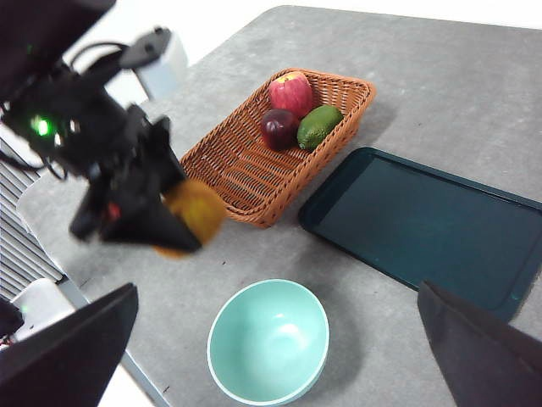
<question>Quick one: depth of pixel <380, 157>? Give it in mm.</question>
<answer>543 mm</answer>
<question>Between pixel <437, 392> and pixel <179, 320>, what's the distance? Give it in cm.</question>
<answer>29 cm</answer>
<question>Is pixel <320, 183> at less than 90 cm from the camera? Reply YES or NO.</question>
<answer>YES</answer>
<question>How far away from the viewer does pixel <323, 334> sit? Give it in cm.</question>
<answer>38 cm</answer>
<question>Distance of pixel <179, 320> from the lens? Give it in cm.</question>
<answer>47 cm</answer>
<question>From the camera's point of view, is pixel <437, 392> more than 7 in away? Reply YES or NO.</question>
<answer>YES</answer>
